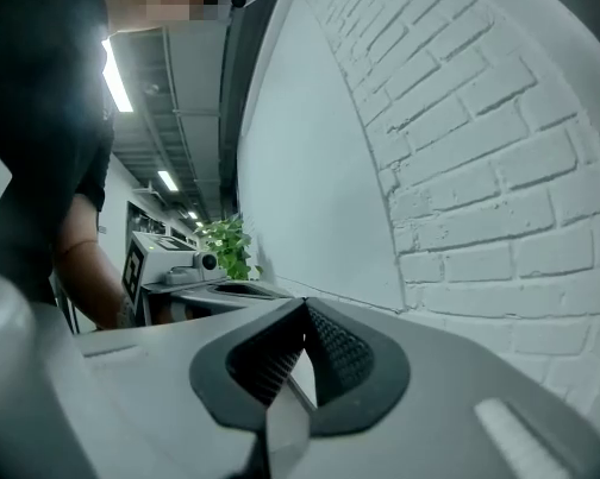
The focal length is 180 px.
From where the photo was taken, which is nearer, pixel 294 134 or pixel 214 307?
pixel 214 307

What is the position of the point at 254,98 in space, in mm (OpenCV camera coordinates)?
(-446, -1283, 1332)

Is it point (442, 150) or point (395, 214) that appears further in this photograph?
point (395, 214)

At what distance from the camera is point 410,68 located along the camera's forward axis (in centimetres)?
22.0

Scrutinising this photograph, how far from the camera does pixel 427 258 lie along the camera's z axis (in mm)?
290

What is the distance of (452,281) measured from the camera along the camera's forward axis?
24.8 centimetres

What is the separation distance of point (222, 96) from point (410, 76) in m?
2.491

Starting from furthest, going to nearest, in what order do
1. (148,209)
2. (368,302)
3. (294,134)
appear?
(148,209) → (294,134) → (368,302)

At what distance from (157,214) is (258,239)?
3.887 meters

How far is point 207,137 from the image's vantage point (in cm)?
236.9

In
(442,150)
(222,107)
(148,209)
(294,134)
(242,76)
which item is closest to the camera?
(442,150)

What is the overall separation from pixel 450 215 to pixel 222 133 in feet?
10.166

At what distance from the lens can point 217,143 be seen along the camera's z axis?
2.519 m

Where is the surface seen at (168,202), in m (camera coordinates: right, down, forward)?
(-3.600, -0.906, 4.271)

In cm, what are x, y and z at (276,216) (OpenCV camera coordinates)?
(-14.4, -13.8, 110.0)

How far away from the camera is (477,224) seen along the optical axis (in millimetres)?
199

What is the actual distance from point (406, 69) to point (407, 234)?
0.344 m

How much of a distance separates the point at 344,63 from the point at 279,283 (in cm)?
121.5

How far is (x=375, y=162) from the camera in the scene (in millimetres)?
367

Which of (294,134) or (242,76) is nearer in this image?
(294,134)

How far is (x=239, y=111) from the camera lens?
2084 millimetres

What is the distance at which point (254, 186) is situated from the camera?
1703mm

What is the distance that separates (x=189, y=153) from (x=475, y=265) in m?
3.590
